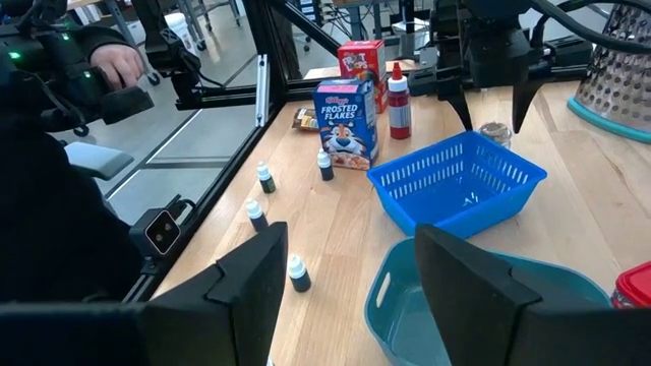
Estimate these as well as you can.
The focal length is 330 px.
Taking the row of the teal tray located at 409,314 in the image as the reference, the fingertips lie above it.
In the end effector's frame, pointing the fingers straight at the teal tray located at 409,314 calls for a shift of 6.6 centimetres to the right and 16.2 centimetres down.
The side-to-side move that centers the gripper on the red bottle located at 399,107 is 10.2 centimetres to the right.
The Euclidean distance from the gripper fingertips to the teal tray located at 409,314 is 22.5 centimetres.
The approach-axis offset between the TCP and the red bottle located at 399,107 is 41.0 centimetres.
